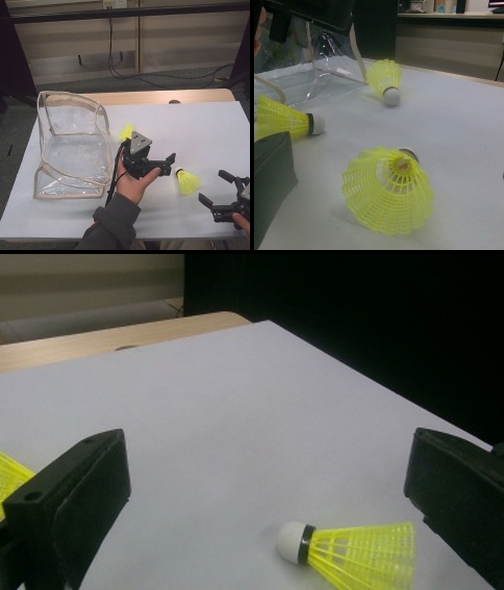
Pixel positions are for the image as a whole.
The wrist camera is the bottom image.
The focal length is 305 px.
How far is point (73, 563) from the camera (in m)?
0.061
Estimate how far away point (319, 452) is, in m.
0.300
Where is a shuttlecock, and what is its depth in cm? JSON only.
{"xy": [350, 551], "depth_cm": 18.0}
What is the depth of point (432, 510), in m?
0.079
